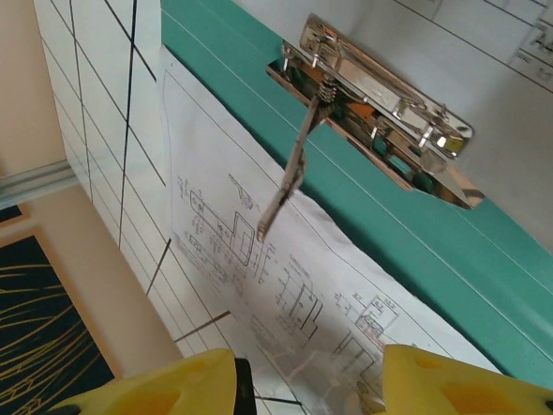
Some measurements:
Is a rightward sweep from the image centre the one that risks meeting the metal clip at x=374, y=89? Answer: Yes.
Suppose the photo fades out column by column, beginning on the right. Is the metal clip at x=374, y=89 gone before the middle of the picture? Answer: Yes.
